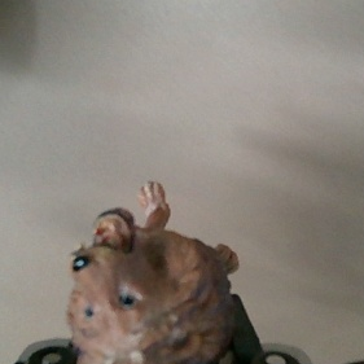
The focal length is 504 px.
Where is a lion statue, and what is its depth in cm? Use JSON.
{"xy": [152, 314], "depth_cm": 10.1}
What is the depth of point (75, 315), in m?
0.10
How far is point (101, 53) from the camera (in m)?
0.25
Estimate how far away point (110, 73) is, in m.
0.25
